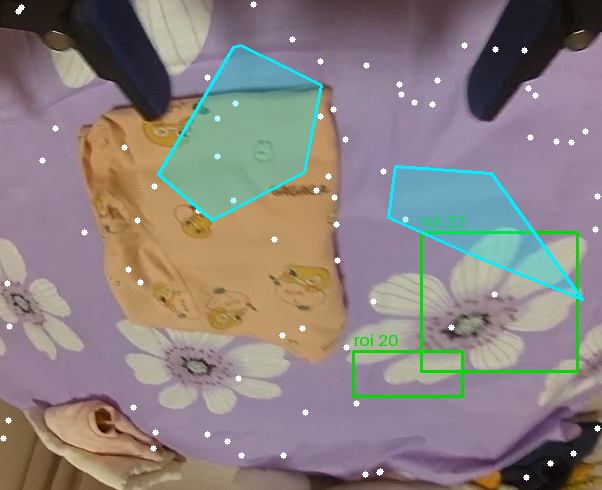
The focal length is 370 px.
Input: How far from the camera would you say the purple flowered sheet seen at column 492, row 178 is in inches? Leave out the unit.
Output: 8.9
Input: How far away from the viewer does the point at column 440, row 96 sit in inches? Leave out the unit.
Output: 7.6
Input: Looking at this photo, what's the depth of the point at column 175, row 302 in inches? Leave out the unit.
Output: 11.6
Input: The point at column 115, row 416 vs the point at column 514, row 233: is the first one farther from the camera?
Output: yes
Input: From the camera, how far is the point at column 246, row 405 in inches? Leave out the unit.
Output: 20.3
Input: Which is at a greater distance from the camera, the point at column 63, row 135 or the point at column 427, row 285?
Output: point at column 427, row 285
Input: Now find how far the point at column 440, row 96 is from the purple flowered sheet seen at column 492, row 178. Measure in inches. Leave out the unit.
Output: 2.9
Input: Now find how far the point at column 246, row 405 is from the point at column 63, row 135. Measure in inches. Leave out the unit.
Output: 17.4
